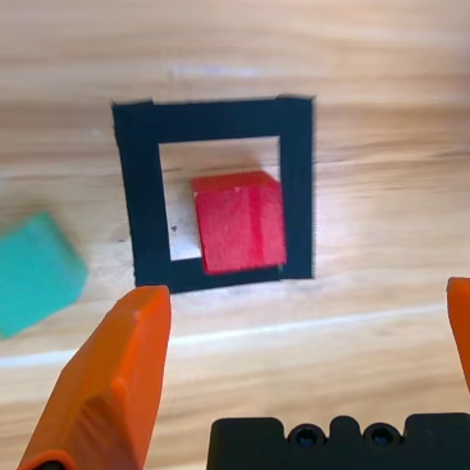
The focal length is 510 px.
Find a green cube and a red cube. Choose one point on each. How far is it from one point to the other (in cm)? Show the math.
Green cube: pixel (28, 274), depth ≈ 22.3 cm
Red cube: pixel (238, 208), depth ≈ 23.5 cm
Gap across the image ≈ 9.8 cm
Depth gap = 23.5 - 22.3 = 1.2 cm
Total distance = √(gap across the image² + depth gap²) = √(9.8² + 1.2²) = 9.9 cm
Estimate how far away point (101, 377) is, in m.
0.097
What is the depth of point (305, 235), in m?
0.289
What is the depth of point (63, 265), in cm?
23.4
